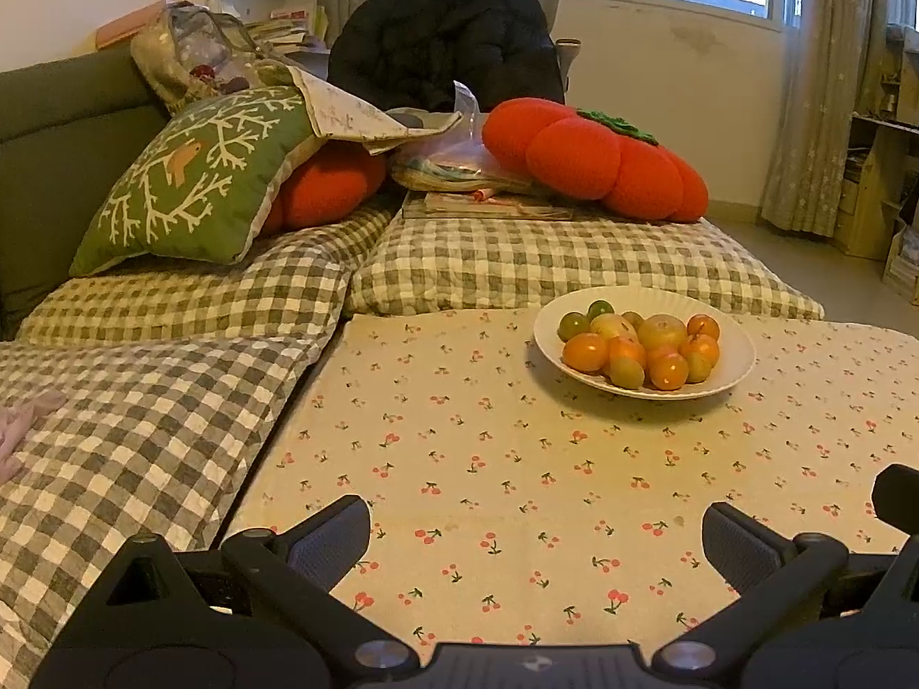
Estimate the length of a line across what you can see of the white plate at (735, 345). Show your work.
Actual size ~ 20.9 cm
Opposite edges: (534, 325), (755, 361)
Size in pixels = sqrt((755 - 534)**2 + (361 - 325)**2) = 224 px
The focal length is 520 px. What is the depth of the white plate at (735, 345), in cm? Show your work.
Depth = focal length * actual size / size in pixels = 520 * 20.9 / 224 = 48.5 cm
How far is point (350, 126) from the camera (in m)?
0.625
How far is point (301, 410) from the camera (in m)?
0.433
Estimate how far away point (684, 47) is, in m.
2.019
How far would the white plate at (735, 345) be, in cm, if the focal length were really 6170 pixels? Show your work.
Depth = focal length * actual size / size in pixels = 6170 * 20.9 / 224 = 575.7 cm
